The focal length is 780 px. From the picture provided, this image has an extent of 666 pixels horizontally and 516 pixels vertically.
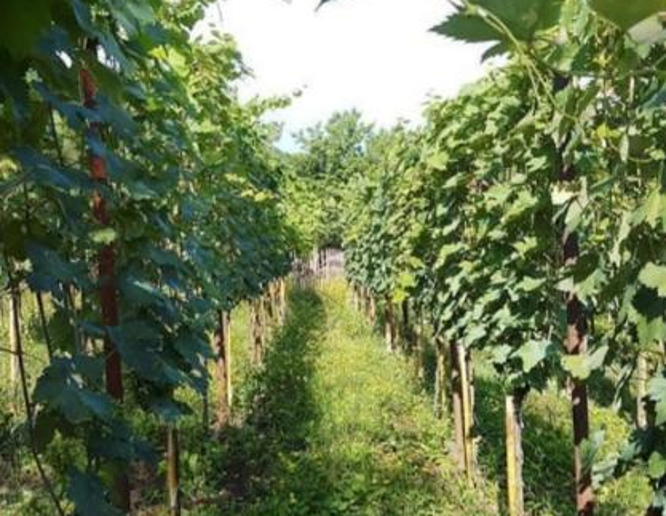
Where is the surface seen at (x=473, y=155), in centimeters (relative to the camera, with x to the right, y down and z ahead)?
(117, -85, 652)

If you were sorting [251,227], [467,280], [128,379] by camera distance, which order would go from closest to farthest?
[128,379] → [467,280] → [251,227]

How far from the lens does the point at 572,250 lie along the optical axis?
380cm

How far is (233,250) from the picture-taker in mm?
8492

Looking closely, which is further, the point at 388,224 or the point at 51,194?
the point at 388,224

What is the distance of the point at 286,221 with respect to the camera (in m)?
16.3

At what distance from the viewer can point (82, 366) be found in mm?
1949

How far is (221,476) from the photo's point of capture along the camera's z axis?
789cm

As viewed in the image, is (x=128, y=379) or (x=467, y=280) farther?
(x=467, y=280)

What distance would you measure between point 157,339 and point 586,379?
1810 mm

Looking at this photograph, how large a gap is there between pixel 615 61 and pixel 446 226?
5466 mm

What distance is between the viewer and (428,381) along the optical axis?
12.0 meters

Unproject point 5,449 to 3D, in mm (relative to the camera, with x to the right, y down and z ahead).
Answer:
(-3283, 1920, 7848)

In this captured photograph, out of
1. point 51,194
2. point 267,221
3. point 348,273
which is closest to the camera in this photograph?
point 51,194

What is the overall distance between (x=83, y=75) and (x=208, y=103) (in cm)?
317

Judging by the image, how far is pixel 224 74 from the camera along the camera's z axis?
19.5ft

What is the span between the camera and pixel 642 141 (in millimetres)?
2471

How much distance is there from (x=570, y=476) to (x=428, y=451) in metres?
1.56

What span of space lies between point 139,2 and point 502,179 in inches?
170

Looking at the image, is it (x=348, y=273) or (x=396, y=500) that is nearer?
(x=396, y=500)

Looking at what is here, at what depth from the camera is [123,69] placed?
1.84 metres

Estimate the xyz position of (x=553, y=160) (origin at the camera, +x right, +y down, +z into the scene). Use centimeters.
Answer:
(111, -49, 395)

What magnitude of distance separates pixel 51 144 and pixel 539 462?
690 cm
